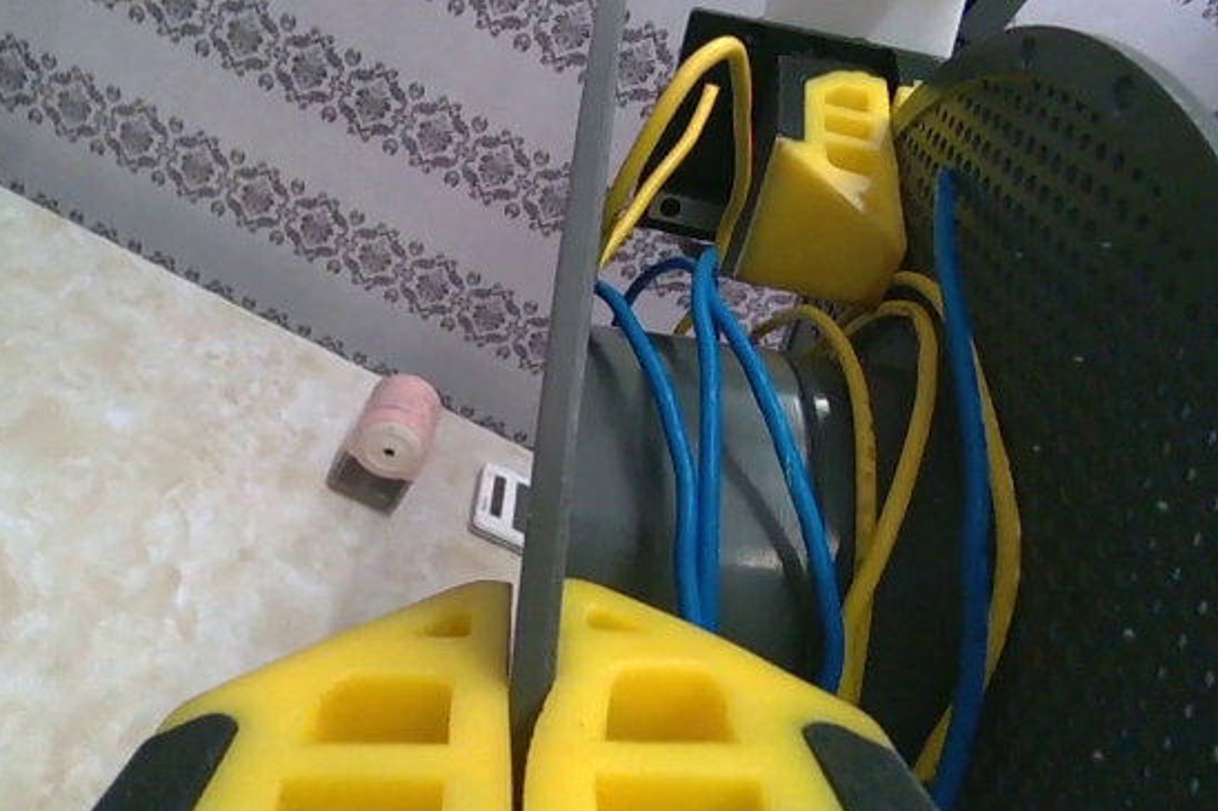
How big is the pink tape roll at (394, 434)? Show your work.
Real size ≈ 7.9 cm
Edge pixels: (376, 474), (421, 377)
Size in pixels = sqrt((421 - 376)^2 + (474 - 377)^2) = 107 px
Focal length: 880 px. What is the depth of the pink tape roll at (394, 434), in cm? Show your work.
Distance from the camera = focal length * real size / size in pixels = 880 * 7.9 / 107 = 65.0 cm
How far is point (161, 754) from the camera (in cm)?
6.0
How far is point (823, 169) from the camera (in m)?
0.179
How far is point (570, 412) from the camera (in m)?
0.074
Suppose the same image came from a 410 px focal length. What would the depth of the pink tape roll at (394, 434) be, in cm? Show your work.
Distance from the camera = focal length * real size / size in pixels = 410 * 7.9 / 107 = 30.3 cm
